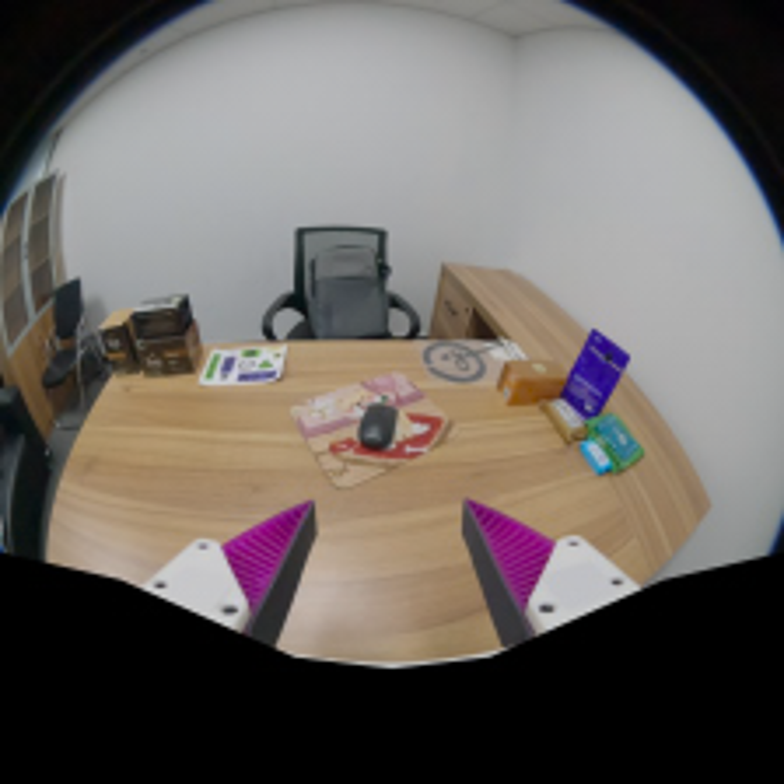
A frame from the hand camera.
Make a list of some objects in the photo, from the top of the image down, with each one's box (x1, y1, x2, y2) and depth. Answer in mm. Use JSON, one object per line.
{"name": "black office chair", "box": [262, 228, 420, 340], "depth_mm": 1202}
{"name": "grey backpack", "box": [304, 245, 388, 340], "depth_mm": 1215}
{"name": "brown cardboard box", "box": [136, 318, 203, 378], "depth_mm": 541}
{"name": "blue packet", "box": [560, 329, 630, 420], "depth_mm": 585}
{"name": "brown cardboard box", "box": [497, 360, 567, 406], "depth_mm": 606}
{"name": "black computer mouse", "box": [357, 402, 399, 452], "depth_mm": 524}
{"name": "green packet", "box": [584, 413, 644, 472], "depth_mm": 541}
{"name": "blue packet", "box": [581, 441, 612, 476], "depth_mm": 533}

